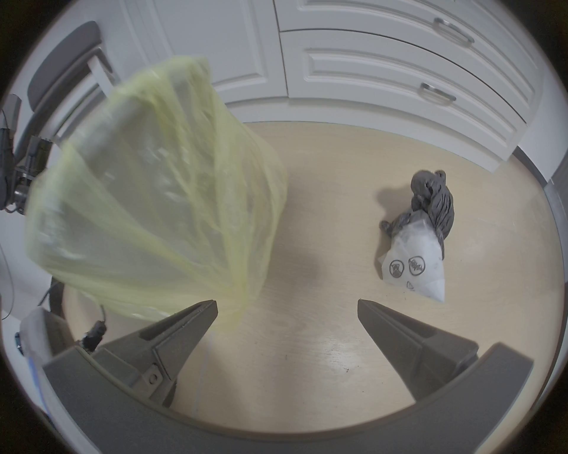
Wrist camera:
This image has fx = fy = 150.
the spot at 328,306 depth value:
20 centimeters
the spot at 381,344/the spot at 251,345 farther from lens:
the spot at 251,345
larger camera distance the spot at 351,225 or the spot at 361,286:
the spot at 351,225
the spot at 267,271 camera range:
24 centimeters
